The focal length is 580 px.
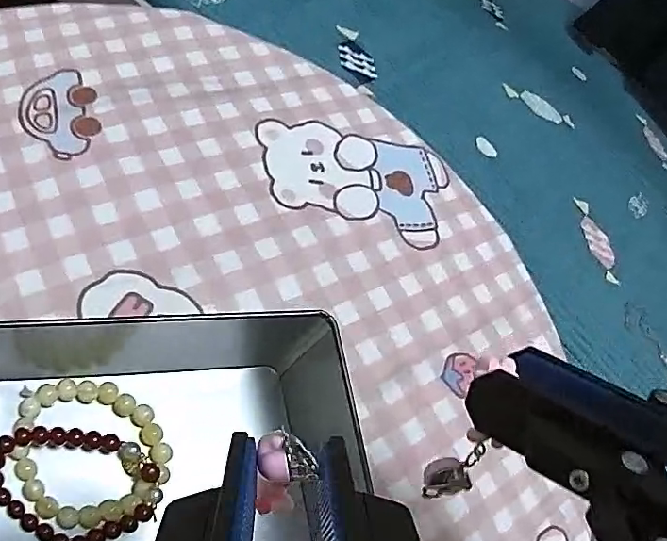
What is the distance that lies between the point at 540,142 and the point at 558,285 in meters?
0.307

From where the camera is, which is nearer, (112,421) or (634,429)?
(634,429)

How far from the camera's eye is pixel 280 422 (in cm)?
26.3

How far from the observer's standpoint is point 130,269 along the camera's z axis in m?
0.270

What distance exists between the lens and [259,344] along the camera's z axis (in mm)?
239

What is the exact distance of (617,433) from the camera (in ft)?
0.405

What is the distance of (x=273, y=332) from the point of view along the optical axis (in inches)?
8.94

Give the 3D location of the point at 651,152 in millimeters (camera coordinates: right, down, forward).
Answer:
(757, -288, 1211)

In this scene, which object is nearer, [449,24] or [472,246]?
[472,246]

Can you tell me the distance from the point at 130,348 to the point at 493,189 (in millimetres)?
744

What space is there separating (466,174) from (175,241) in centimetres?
64.3

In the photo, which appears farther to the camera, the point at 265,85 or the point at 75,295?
the point at 265,85

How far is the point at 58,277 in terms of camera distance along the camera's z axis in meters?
0.251

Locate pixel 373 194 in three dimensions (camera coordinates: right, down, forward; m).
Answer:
(0.025, -0.047, 0.357)

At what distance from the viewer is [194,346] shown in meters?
0.224

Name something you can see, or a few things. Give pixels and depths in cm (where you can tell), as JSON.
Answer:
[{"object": "small pink keychain", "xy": [451, 470]}, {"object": "pale bead bracelet", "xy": [87, 454]}, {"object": "dark red bead bracelet", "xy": [42, 489]}, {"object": "pink charm", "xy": [275, 461], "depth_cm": 12.4}]

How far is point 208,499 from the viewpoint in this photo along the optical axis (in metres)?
0.094

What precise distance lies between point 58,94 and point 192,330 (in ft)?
0.616
